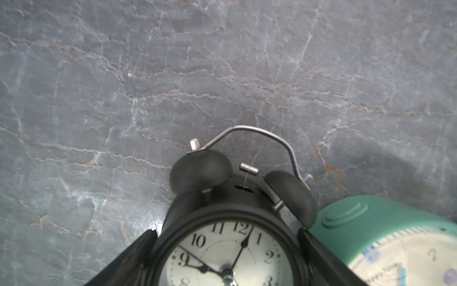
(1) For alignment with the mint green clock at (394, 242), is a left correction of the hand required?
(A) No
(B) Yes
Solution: (A)
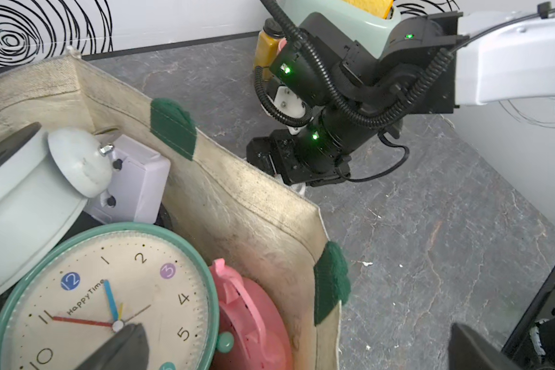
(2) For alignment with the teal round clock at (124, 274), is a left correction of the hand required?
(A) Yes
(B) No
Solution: (A)
